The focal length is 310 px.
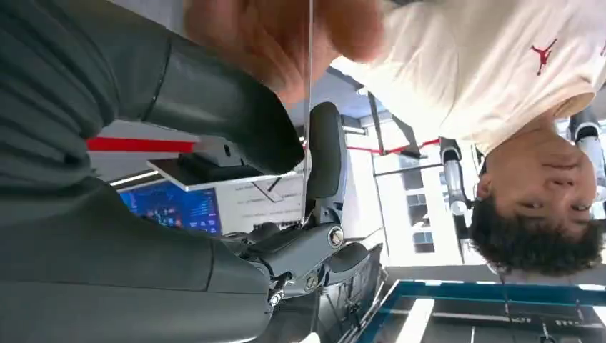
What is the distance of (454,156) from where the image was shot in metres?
1.650

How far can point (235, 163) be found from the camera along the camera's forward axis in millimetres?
1136

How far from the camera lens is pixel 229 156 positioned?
1.117m
